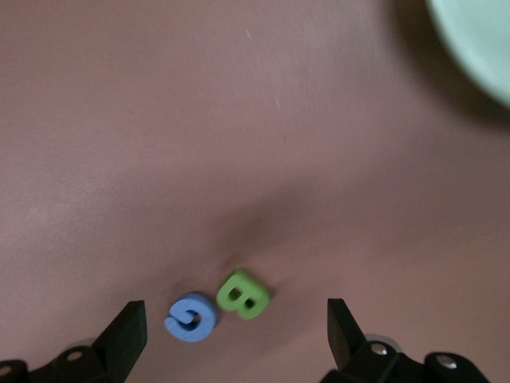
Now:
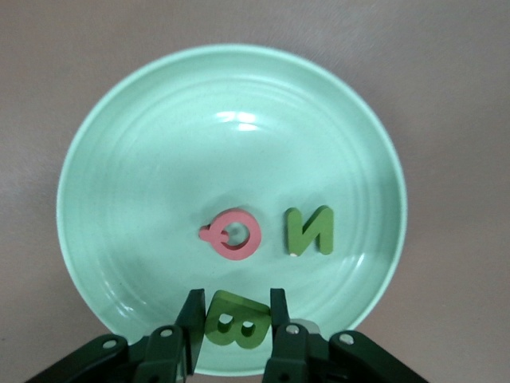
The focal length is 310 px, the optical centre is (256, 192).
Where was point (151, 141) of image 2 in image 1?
out of view
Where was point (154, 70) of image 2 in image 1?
out of view
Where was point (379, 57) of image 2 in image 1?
out of view
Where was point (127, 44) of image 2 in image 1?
out of view
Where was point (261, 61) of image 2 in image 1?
out of view
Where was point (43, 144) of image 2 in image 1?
out of view
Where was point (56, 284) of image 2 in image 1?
[354, 56]
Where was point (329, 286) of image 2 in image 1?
out of view
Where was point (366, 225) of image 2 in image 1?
out of view
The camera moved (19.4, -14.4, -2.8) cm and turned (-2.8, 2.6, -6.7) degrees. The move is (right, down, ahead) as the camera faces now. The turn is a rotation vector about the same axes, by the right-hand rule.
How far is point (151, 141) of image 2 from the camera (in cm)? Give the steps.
Same point in image 1: out of view, so can't triangulate
Depth ≈ 18.1 cm
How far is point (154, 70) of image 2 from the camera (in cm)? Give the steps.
Same point in image 1: out of view, so can't triangulate
Depth ≈ 15.3 cm
